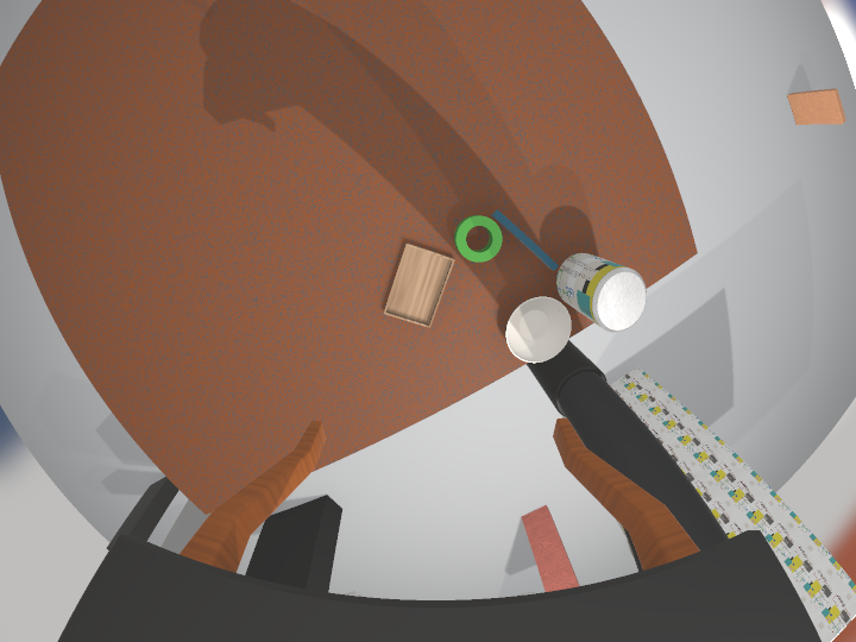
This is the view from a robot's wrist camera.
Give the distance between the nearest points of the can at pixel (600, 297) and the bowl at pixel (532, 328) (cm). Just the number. 0.6
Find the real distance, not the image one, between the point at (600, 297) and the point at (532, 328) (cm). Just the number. 13.5
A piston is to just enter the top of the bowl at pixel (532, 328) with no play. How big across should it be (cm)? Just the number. 8.8
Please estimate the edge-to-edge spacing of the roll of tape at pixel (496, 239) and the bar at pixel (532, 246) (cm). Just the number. 0.5
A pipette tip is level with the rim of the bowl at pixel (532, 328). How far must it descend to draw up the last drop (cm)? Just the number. 2.2
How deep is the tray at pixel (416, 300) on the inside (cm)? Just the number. 0.8
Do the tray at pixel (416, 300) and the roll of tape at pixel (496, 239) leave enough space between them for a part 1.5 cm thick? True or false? False.
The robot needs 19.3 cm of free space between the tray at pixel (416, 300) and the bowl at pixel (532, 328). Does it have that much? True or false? False.
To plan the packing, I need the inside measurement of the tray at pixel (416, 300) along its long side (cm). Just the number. 8.7
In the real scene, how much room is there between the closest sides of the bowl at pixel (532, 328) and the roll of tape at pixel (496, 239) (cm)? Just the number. 6.8
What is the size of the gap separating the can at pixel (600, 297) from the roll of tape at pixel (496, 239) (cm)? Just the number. 9.0
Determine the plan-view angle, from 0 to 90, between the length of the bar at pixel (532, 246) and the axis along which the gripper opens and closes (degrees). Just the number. 40
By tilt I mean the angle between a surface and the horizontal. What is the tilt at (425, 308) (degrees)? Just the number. 0
